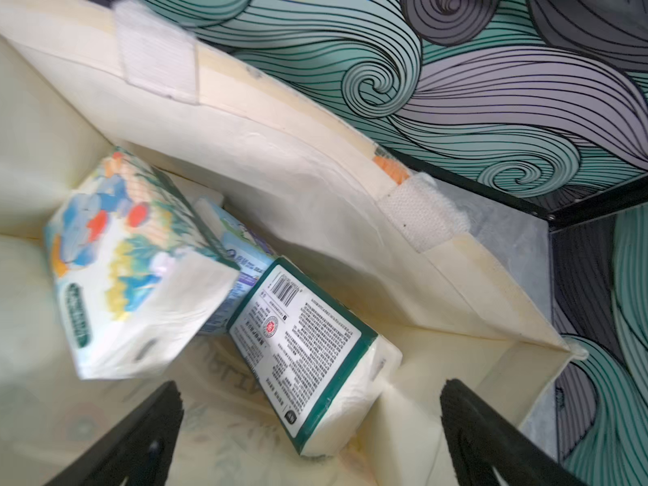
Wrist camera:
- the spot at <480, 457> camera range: 81 mm
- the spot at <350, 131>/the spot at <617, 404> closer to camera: the spot at <350, 131>
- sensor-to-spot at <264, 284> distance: 238 mm
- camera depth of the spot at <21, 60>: 139 mm
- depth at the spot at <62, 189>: 185 mm
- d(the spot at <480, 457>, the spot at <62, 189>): 273 mm
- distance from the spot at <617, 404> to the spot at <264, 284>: 573 mm
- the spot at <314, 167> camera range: 172 mm
